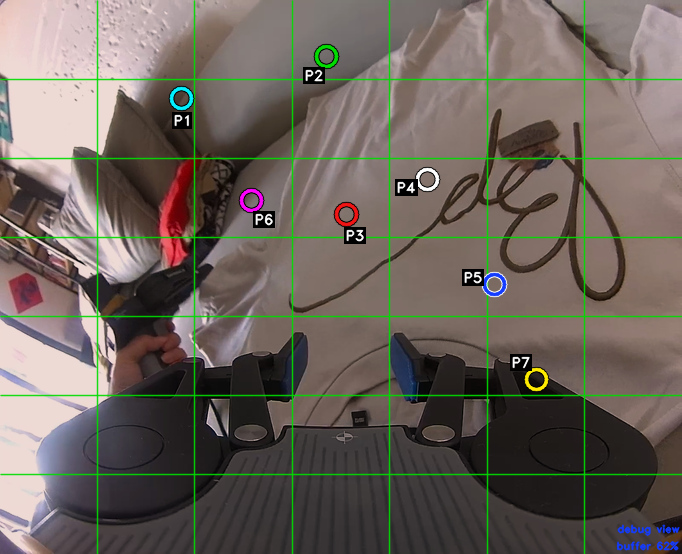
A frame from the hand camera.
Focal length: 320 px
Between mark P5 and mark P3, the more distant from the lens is mark P3.
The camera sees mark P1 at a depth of 746 mm.
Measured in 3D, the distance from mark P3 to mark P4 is 88 mm.
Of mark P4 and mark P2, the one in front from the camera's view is mark P4.
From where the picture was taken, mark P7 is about 74 mm away.
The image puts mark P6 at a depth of 535 mm.
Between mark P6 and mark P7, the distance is 538 mm.
